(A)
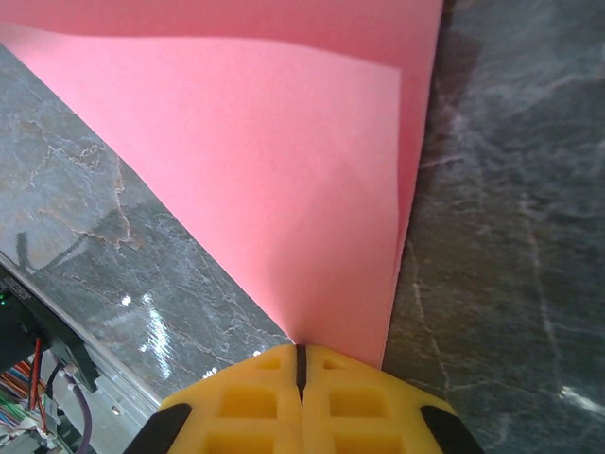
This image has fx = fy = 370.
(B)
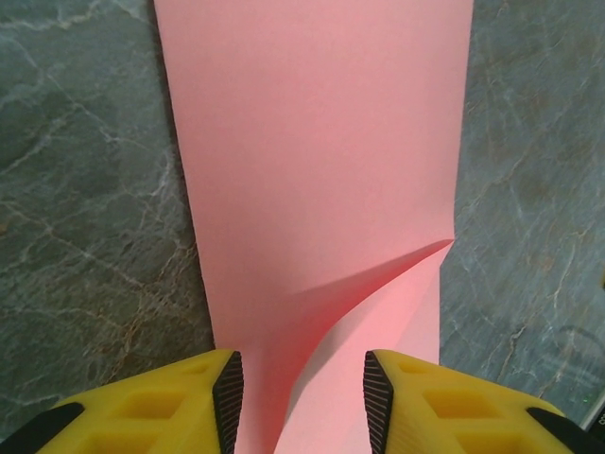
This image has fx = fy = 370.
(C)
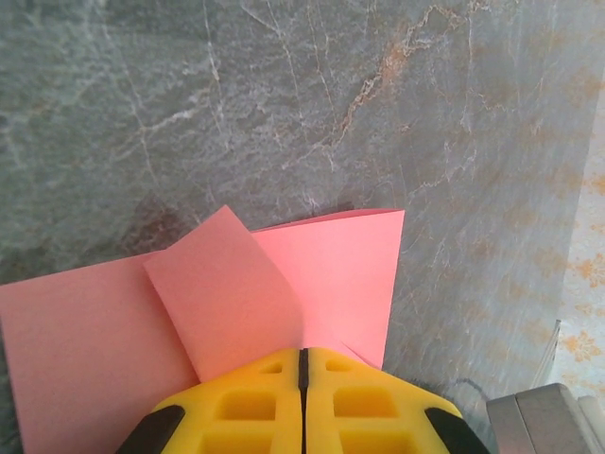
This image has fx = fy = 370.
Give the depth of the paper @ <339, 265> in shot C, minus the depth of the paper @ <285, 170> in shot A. 3.1 cm
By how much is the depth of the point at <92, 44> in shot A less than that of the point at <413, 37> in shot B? 3.1 cm
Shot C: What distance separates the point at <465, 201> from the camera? ~17.5 cm
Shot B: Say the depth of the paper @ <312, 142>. ~10.1 cm
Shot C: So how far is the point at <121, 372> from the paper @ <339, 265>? ~5.6 cm
